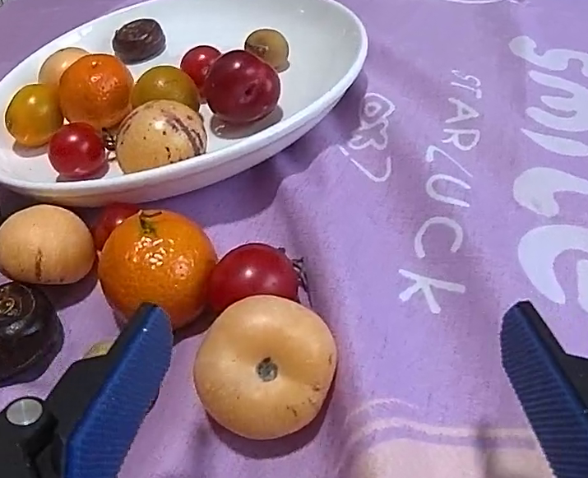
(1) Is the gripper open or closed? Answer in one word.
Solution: Open
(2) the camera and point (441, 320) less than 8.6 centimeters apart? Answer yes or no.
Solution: No
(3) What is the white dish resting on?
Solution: A purple cloth
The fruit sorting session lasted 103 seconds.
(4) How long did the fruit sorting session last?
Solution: 103 seconds
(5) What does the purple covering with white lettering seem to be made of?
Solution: It seems to be made of fabric.
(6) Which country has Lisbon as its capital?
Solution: Portugal
